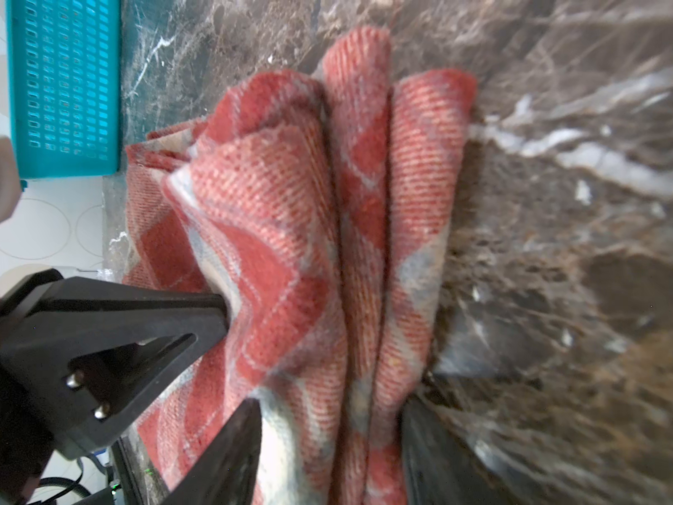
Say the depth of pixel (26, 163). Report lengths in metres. around 0.321 metres
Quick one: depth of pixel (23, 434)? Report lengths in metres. around 0.111 metres
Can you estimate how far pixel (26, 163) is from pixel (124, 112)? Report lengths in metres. around 0.122 metres
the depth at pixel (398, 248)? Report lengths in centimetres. around 8.2 centimetres
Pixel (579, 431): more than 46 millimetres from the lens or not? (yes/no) yes
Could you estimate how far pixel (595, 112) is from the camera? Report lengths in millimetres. around 65 millimetres
